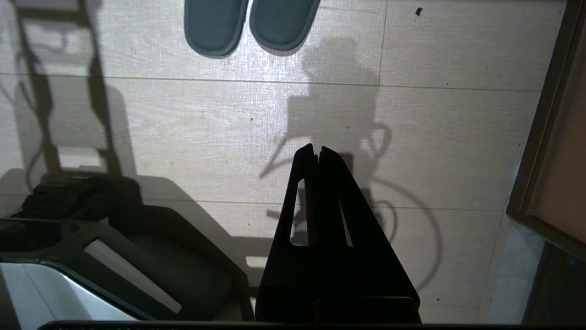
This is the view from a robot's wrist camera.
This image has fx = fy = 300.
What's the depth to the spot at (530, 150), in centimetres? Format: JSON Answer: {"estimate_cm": 46.0}
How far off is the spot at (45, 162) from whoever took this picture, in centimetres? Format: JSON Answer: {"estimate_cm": 47.9}
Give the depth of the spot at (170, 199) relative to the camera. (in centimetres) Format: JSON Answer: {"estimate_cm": 49.8}
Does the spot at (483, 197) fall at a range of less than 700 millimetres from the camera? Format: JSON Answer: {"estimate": true}
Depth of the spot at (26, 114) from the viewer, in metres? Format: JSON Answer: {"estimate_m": 0.458}
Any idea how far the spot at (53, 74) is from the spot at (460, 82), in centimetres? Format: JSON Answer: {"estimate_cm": 61.3}
